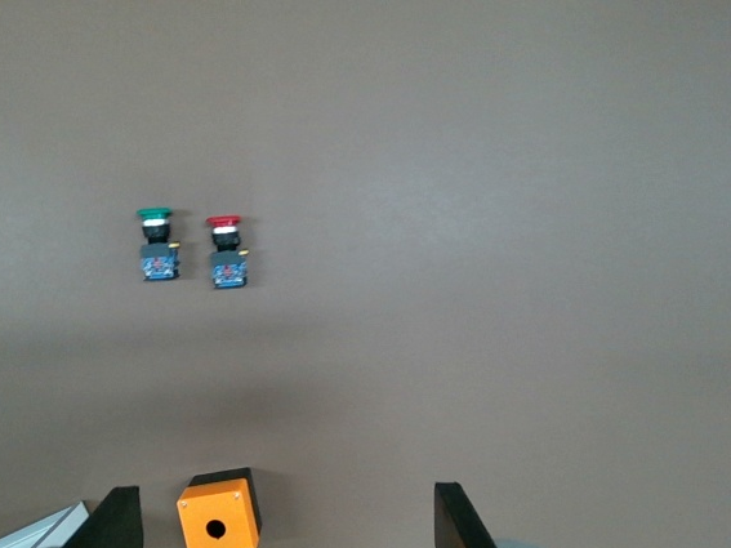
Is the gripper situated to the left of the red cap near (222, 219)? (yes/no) no
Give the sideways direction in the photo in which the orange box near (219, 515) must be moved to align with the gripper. right
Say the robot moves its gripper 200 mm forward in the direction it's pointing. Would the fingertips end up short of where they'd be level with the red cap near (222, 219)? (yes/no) yes
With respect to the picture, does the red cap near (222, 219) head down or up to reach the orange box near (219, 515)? down
